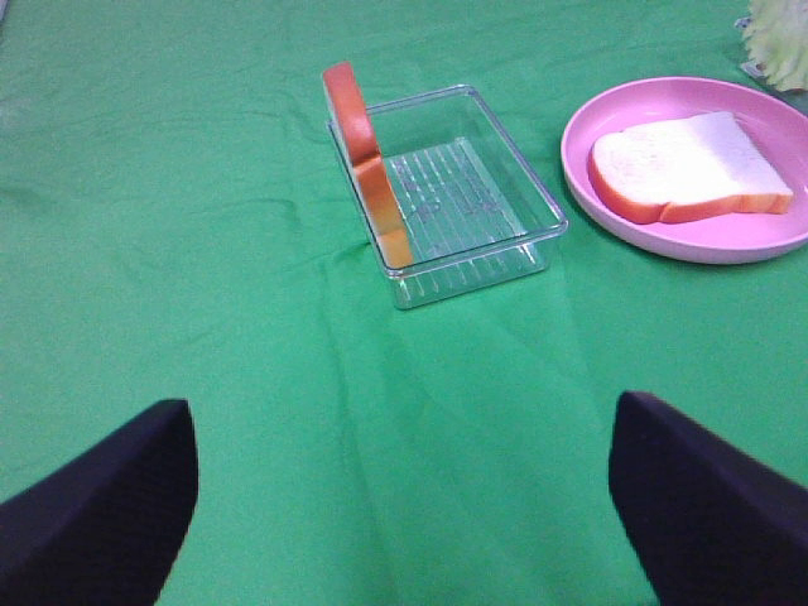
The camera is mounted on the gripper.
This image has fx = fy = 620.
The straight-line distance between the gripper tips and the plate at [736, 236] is 431 mm.
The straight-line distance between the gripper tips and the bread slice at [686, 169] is 449 mm.
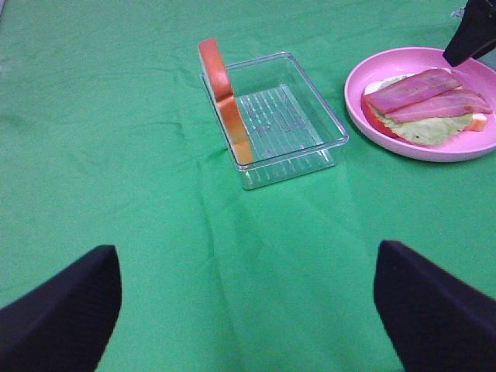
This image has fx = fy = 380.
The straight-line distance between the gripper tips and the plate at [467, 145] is 440 mm.
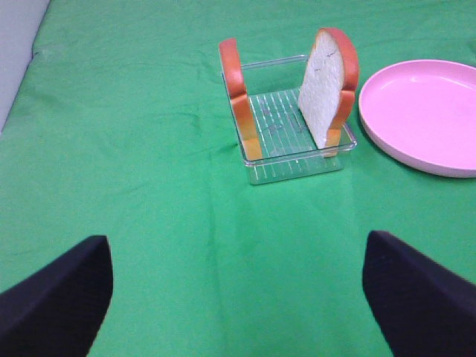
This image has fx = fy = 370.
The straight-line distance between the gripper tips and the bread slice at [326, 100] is 351 mm.
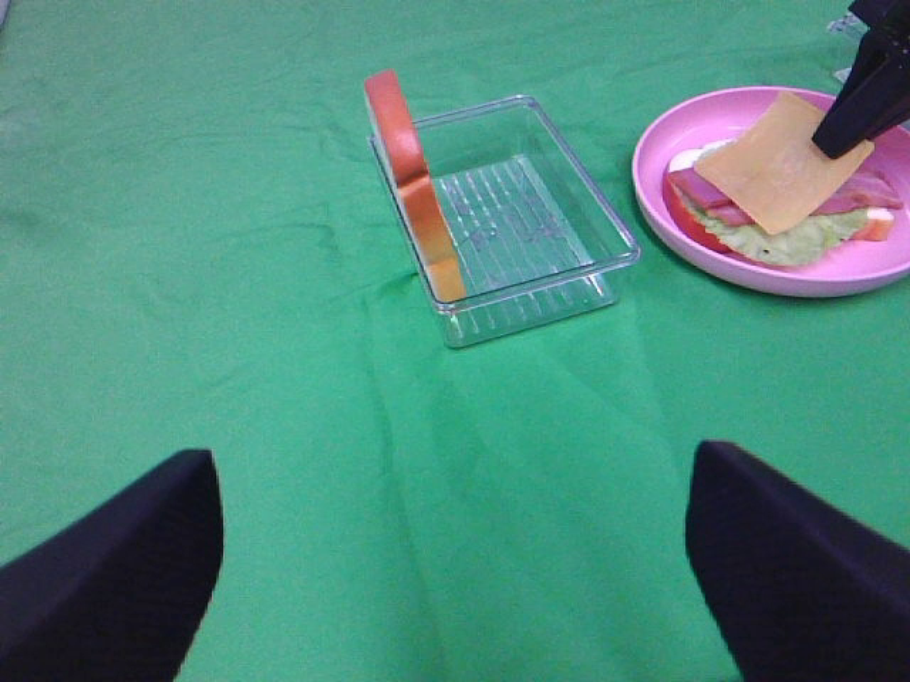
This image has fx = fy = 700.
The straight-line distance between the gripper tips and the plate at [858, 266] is 440 mm.
